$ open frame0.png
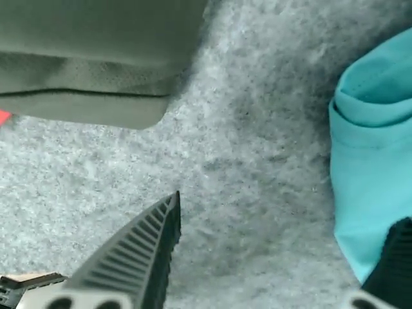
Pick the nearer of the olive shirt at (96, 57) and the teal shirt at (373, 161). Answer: olive shirt
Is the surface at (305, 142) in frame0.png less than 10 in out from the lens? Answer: yes
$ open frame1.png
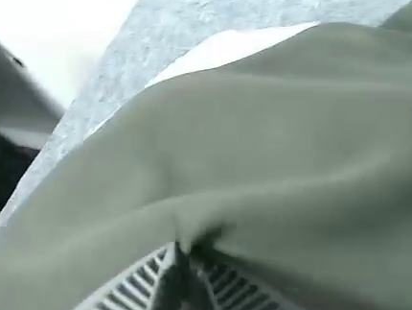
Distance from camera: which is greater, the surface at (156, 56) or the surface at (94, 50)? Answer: surface at (94, 50)
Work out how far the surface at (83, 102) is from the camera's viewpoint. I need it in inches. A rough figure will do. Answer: 16
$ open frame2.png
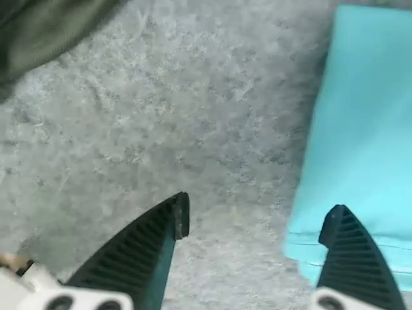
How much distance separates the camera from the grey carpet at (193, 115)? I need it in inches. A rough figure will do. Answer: 7
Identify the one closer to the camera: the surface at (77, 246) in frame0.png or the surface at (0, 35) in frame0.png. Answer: surface at (0, 35) in frame0.png
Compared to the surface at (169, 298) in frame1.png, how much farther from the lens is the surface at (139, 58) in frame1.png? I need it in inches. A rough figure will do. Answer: 12
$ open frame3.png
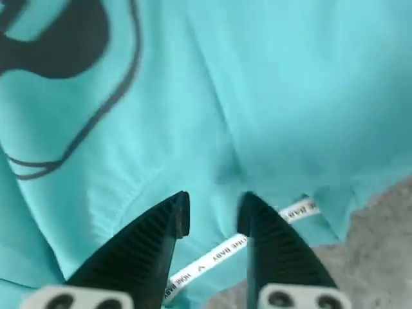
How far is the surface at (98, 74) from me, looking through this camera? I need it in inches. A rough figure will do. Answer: 5
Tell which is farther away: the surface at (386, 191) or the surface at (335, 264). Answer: surface at (335, 264)
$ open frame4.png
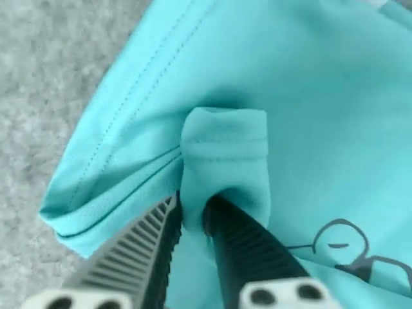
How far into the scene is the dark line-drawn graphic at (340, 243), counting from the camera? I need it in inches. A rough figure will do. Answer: 6
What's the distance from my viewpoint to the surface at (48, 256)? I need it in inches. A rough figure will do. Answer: 6
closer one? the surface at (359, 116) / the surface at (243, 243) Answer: surface at (243, 243)
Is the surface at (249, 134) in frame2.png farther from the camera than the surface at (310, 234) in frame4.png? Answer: yes
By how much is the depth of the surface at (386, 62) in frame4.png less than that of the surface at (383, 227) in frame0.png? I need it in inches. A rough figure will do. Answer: 2
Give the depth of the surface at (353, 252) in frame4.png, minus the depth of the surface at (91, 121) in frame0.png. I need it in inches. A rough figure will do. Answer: 1
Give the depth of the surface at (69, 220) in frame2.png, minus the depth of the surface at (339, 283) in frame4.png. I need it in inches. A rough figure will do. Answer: 3
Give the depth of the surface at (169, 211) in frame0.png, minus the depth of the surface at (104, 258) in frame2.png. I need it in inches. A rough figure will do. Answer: 1
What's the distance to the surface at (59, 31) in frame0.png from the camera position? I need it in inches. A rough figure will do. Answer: 3
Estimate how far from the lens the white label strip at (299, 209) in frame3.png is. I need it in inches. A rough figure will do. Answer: 6
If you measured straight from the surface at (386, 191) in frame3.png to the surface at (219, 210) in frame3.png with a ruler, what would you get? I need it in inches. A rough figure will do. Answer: 3
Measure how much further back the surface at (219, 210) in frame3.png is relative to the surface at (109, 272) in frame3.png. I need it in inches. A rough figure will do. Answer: 3
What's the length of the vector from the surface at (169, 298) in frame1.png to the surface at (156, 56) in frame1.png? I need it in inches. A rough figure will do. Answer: 12
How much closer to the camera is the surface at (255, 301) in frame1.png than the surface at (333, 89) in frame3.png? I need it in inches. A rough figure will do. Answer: 1
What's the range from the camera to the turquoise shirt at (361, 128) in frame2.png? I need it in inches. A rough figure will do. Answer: 6
